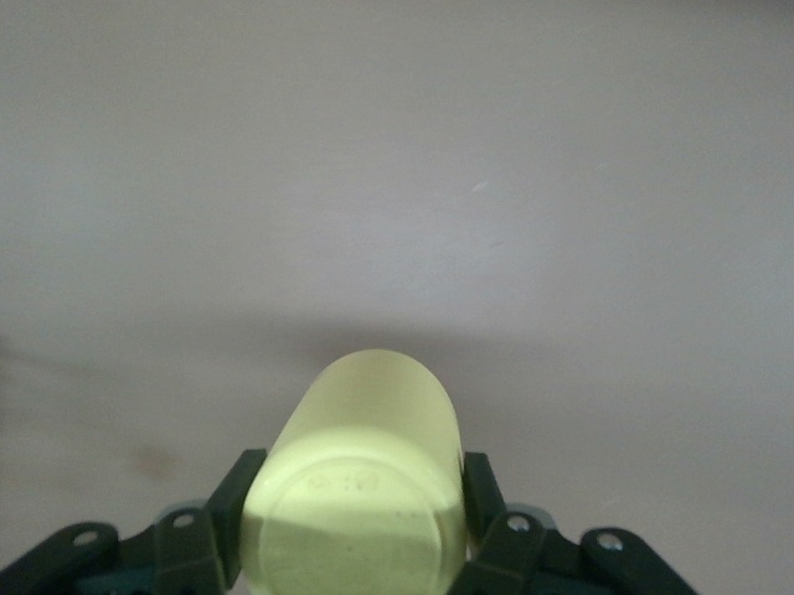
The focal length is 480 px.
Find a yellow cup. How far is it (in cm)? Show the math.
Location: (354, 507)
Opposite edges: (259, 472), (460, 472)
Size in pixels = 460 - 259 = 201 px
Physical size ≈ 5.2 cm
Depth = focal length * physical size / size in pixels = 480 * 5.2 / 201 = 12.4 cm
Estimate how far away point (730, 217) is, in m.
0.356
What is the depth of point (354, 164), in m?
0.358
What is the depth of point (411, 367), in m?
0.192
